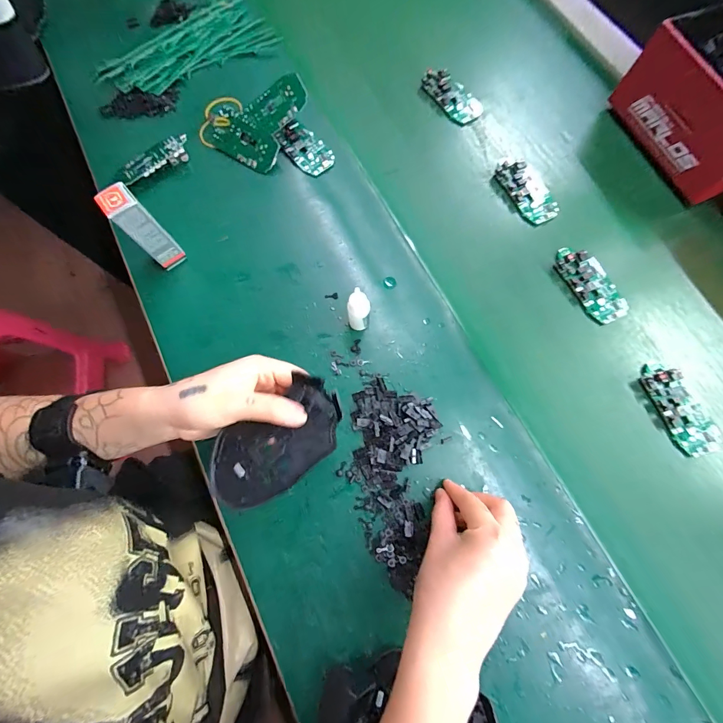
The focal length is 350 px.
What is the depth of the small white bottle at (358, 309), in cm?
35.4
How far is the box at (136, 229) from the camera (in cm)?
35.6
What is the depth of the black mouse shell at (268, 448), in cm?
28.3
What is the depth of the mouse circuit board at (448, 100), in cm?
47.6
